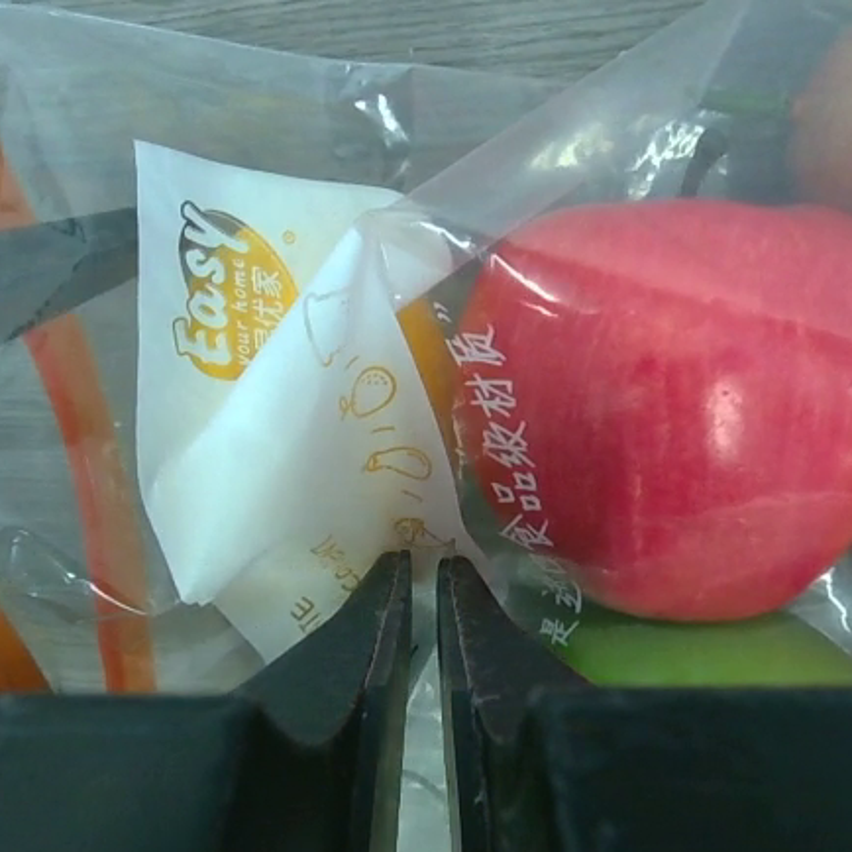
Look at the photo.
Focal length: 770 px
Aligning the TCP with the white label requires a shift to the left.
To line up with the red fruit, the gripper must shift right.
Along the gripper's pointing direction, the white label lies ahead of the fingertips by 0.7cm.
